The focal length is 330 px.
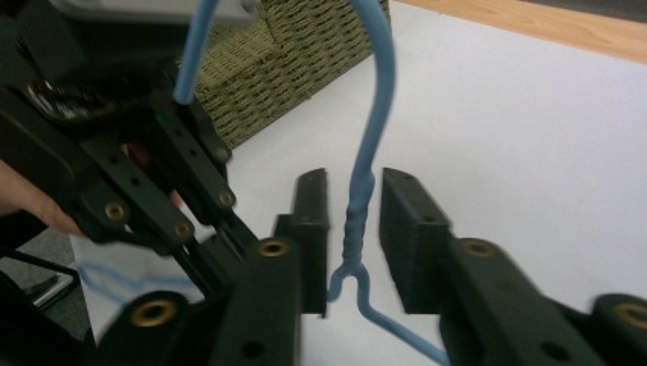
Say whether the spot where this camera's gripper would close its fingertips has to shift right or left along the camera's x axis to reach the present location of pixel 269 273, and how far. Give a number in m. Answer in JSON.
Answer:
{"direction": "left", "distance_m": 0.019}

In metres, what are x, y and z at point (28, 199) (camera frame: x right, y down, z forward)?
(-0.120, 0.007, 0.134)

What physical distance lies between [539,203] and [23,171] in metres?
0.289

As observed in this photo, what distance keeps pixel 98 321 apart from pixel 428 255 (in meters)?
0.295

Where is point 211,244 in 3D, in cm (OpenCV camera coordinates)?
(-4.6, 2.6, 13.6)

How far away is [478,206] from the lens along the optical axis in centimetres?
24.8

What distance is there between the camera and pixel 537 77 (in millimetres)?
311

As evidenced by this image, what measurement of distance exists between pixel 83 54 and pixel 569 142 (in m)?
0.313

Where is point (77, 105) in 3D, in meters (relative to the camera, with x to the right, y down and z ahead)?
(-0.089, -0.028, 0.119)

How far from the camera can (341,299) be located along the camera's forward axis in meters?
0.230

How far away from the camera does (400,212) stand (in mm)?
85

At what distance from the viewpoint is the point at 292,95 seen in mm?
360

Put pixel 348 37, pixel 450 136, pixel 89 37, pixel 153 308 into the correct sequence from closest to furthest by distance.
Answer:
1. pixel 153 308
2. pixel 89 37
3. pixel 450 136
4. pixel 348 37

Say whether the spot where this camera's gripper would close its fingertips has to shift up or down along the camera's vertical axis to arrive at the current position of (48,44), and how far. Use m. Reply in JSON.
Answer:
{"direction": "up", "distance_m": 0.048}

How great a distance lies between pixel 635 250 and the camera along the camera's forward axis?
205 mm

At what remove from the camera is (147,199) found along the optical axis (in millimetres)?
126

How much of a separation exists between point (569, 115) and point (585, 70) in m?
0.062

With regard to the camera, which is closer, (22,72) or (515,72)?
(22,72)

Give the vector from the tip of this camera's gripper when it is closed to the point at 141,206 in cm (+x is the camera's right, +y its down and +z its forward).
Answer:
(-7.7, 0.2, 1.1)

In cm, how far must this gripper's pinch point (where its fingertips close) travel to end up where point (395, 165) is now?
18.6

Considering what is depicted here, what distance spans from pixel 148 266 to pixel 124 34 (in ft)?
0.776

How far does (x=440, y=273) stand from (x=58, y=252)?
1.558 metres

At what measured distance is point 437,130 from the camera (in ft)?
0.991

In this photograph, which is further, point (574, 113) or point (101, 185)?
point (574, 113)

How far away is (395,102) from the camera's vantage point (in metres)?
0.336

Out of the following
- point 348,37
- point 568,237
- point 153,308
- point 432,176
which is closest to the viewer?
point 153,308

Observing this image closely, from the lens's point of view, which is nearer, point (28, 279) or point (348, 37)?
point (348, 37)
